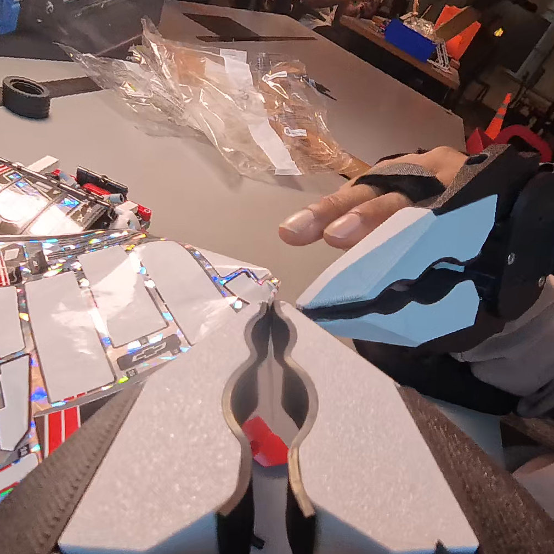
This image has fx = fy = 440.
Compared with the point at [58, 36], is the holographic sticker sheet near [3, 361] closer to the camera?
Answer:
Yes
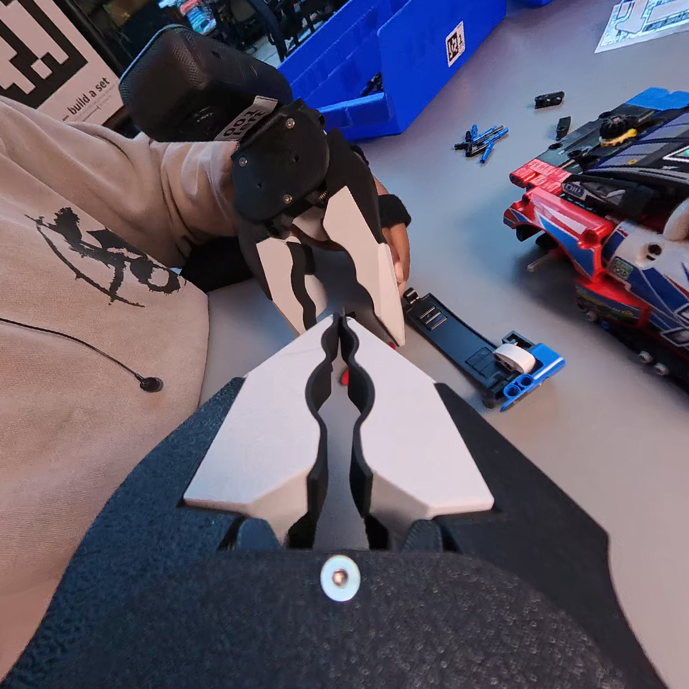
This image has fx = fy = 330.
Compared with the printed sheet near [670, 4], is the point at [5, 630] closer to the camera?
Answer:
Yes
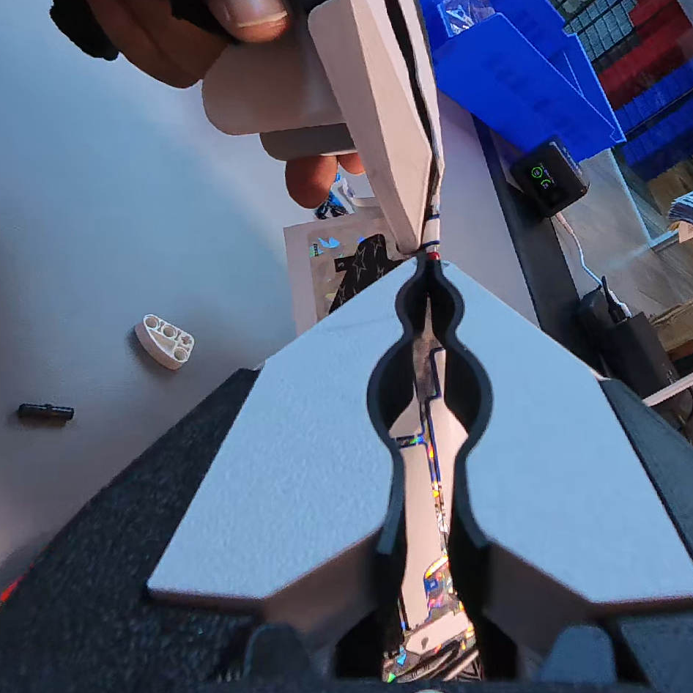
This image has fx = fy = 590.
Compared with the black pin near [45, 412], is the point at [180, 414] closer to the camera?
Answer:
No
